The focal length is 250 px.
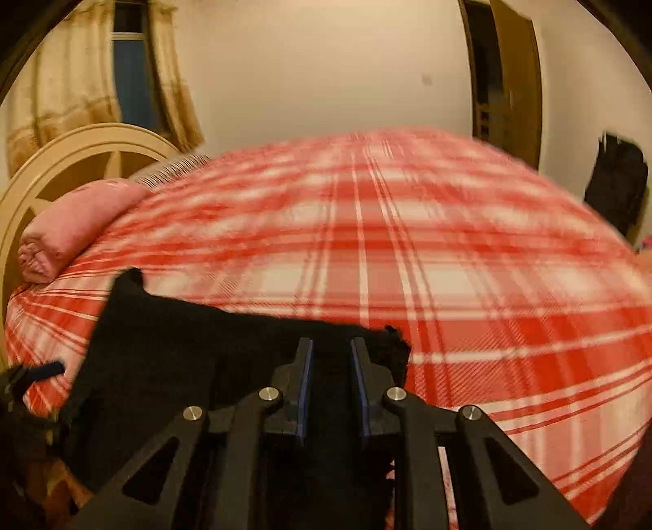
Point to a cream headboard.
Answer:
(61,150)

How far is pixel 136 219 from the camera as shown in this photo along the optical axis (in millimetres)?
602

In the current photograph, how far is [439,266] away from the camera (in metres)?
0.234

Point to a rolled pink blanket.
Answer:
(73,228)

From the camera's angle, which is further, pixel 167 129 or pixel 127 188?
pixel 167 129

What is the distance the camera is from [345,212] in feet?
1.179

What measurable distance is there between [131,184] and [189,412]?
1.108 m

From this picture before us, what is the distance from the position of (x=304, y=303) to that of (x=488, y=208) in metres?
0.333

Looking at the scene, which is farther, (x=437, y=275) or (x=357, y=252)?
(x=357, y=252)

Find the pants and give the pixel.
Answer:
(183, 359)

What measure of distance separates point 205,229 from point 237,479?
0.451 m

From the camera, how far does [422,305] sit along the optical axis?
197 mm

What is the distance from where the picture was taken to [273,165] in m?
0.733

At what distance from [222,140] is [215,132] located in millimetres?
93

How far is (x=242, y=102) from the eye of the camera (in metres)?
1.531

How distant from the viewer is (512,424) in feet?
0.351

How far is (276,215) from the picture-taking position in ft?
1.308

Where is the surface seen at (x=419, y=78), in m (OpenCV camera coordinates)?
(0.800, -1.760, 1.551)

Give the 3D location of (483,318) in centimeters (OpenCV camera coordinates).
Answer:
(12.7, 3.1, 17.6)

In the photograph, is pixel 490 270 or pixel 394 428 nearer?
pixel 394 428
